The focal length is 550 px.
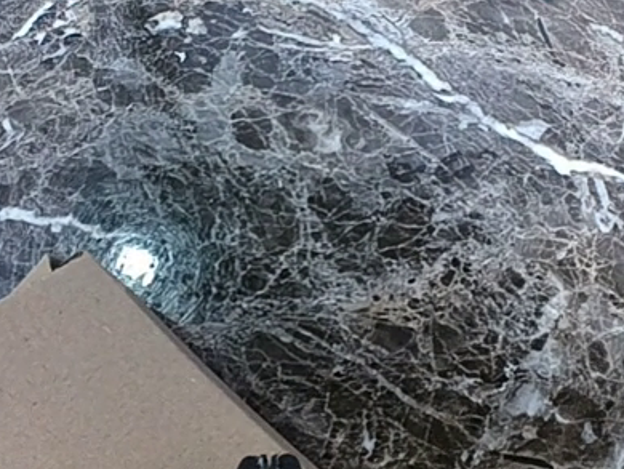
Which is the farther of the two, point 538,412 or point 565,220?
point 565,220

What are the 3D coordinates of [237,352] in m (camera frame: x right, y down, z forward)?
(-0.023, 0.037, 0.169)

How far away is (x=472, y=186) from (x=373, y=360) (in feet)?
0.224

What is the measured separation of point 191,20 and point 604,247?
0.186 m

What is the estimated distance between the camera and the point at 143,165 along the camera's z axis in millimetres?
194

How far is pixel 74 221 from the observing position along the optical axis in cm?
18.8

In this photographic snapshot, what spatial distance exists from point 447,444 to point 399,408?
0.061 ft

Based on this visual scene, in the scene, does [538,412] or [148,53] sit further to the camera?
[148,53]

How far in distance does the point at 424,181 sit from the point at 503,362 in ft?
0.216

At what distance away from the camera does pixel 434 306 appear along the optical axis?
6.71 inches

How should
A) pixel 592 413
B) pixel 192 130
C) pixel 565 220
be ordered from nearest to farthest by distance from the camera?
pixel 592 413 < pixel 565 220 < pixel 192 130

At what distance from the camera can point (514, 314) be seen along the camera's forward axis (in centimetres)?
16.8

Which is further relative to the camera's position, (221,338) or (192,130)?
(192,130)

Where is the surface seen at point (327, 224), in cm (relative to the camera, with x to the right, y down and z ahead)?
(0.5, -0.3, 18.2)

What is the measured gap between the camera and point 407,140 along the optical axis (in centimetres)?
19.1

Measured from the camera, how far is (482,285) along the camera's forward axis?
17.2 cm

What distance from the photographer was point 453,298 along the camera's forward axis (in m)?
0.171

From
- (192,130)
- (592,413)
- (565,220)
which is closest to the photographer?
(592,413)

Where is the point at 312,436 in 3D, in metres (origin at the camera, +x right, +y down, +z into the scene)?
(0.001, 0.061, 0.159)

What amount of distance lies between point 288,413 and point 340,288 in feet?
0.139

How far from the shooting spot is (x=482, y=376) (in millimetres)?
162

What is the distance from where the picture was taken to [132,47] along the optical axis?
214mm

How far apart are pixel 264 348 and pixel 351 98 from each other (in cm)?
9.5
